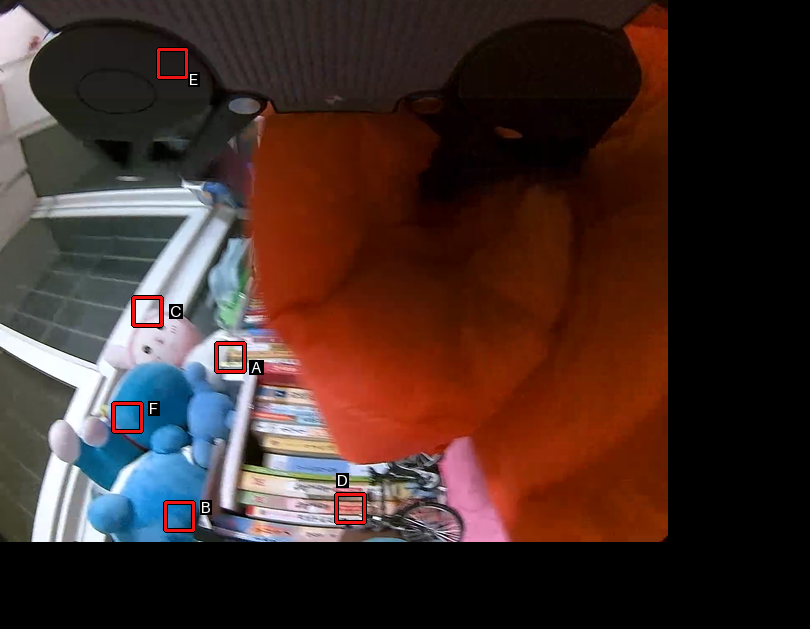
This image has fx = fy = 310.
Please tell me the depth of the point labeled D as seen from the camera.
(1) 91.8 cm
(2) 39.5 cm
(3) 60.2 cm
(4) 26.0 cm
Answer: 4
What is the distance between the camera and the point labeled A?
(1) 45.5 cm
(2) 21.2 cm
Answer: 1
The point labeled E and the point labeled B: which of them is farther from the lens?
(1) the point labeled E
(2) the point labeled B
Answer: 2
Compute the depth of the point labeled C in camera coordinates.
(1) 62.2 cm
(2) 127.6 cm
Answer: 1
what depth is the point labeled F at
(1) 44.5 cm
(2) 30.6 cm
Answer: 2
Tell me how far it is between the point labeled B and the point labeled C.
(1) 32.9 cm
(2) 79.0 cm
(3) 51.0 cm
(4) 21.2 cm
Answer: 3
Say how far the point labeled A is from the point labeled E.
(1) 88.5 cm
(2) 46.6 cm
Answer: 2
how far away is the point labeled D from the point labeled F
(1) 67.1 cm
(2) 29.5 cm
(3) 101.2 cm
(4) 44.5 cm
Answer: 2
